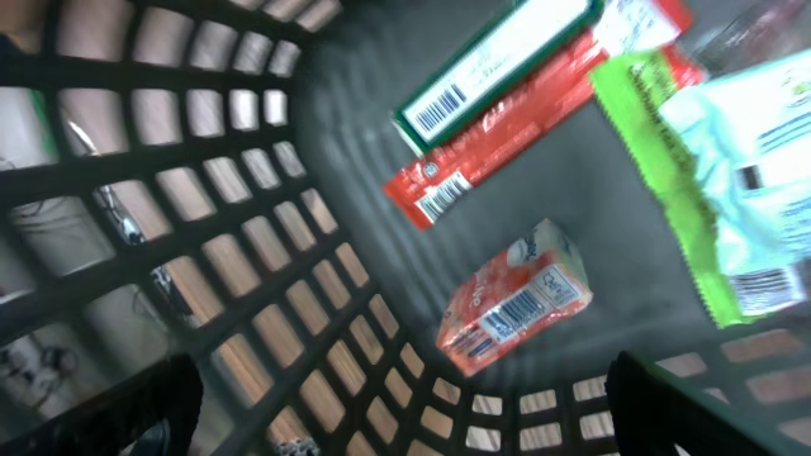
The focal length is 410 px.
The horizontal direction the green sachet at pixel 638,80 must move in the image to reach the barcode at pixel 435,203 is left.
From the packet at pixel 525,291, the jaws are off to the left as seen in the photo.
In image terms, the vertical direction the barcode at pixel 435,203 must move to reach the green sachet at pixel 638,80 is up.
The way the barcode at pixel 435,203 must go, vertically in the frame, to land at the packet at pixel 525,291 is down.
